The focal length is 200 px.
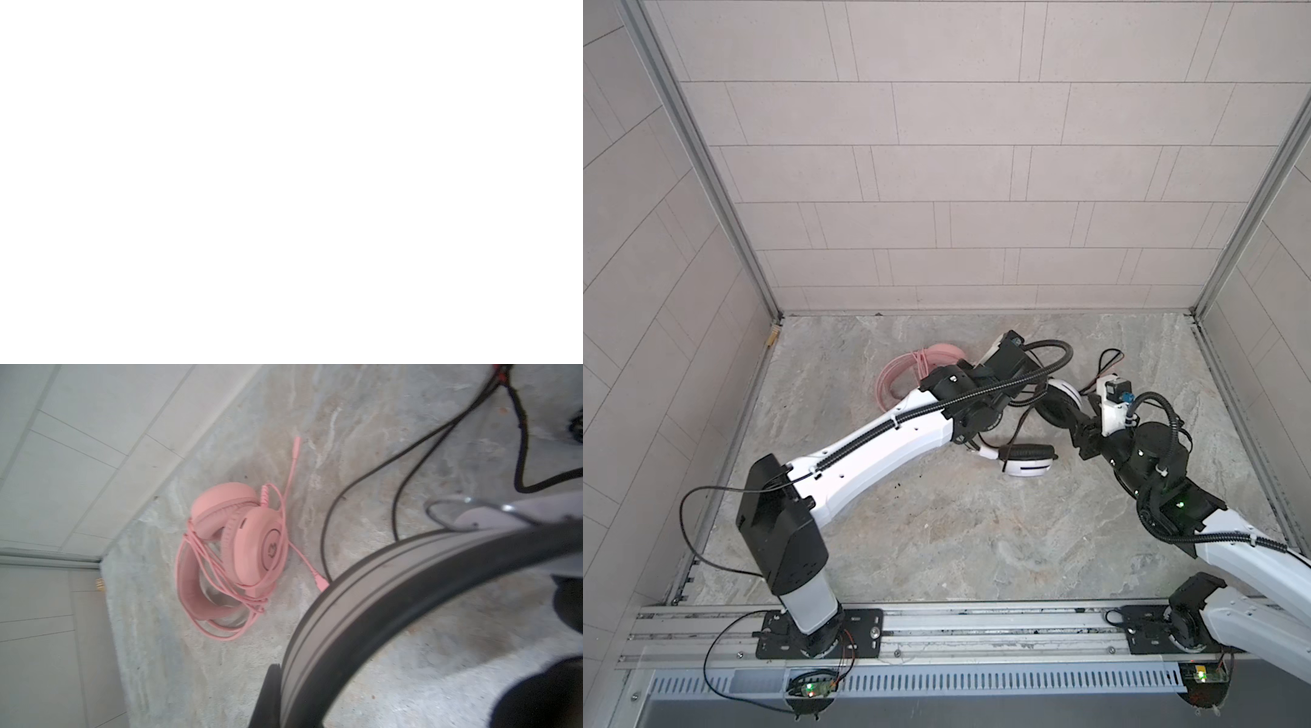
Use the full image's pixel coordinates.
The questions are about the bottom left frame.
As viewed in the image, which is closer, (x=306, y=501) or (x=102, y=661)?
(x=306, y=501)

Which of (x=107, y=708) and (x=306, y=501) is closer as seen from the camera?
(x=306, y=501)

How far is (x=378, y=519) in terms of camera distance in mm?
258

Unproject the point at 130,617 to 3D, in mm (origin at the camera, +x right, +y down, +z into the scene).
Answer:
(-347, 129, 469)

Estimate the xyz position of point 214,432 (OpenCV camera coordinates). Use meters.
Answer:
(-0.134, -0.232, 0.405)

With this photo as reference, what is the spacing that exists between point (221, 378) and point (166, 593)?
40.3cm

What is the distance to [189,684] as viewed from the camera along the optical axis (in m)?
0.371

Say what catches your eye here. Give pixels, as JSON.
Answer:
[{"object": "pink cable", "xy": [234, 595]}]

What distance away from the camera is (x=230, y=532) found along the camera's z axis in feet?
0.758

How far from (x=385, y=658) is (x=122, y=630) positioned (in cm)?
55.4

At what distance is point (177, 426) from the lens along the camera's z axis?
1.340ft

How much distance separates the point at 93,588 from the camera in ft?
1.846

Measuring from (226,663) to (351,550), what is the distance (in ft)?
0.866

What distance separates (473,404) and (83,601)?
835mm

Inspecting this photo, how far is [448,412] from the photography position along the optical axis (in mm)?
236

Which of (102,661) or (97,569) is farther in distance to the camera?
(97,569)

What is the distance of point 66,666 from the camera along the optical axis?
1.476 ft

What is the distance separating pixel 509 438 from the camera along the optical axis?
211mm
